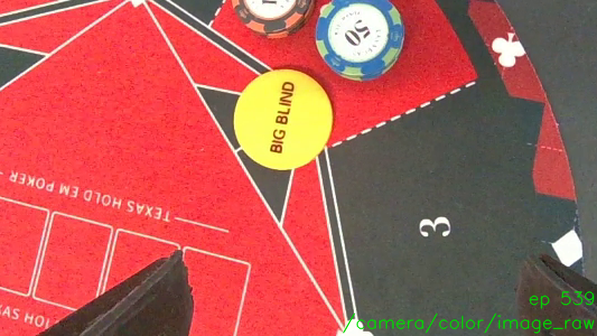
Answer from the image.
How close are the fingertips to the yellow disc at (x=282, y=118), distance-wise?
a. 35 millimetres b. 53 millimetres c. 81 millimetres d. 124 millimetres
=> d
